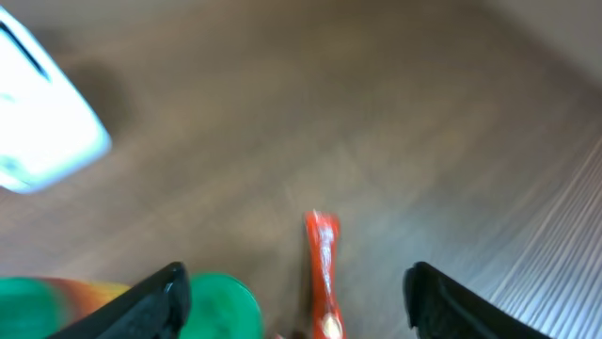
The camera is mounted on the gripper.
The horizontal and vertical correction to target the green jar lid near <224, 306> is two inches to the left and three inches down.
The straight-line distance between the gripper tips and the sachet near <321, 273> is seven inches.
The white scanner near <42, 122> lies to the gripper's left.
